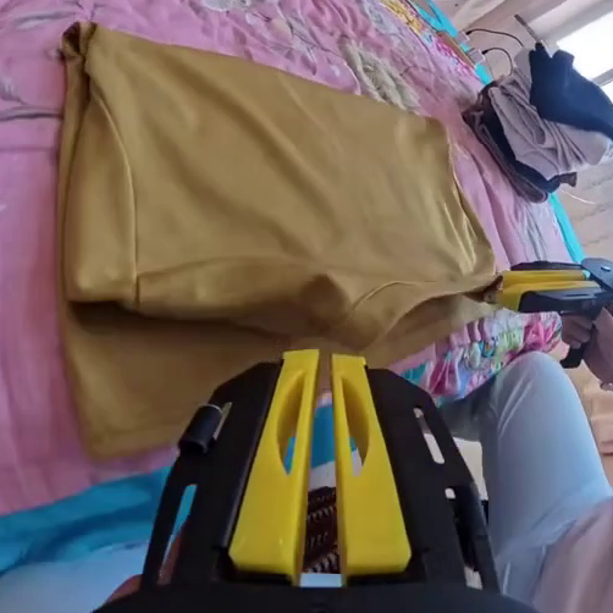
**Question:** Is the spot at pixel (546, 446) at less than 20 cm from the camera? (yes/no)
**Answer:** No

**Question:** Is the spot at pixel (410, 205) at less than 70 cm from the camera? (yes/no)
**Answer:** Yes

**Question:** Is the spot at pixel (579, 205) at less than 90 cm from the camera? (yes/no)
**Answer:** No

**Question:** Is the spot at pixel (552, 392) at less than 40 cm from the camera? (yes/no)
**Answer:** No

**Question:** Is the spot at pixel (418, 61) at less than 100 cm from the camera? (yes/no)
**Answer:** Yes

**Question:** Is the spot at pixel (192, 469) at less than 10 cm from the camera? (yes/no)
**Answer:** Yes

